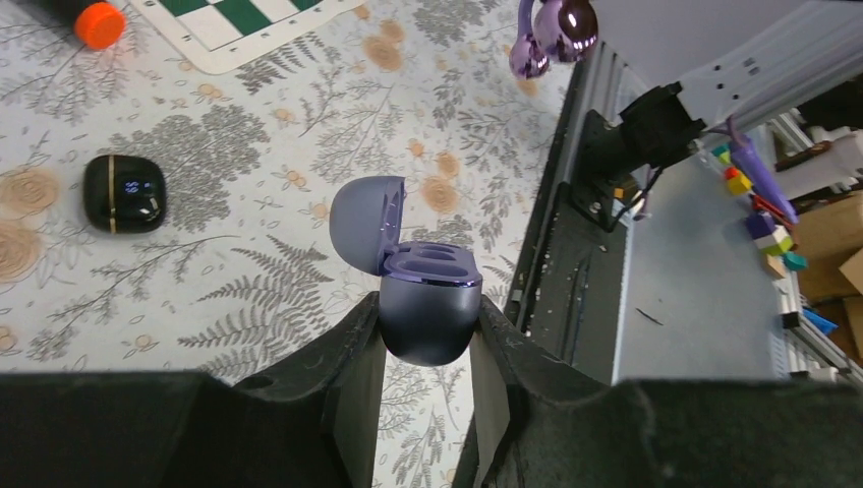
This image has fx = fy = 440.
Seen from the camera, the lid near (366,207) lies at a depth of 0.109 metres.
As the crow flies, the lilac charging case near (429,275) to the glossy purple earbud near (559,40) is 0.071 metres.
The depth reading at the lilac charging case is 0.110 metres.
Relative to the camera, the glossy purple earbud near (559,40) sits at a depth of 0.115 metres.
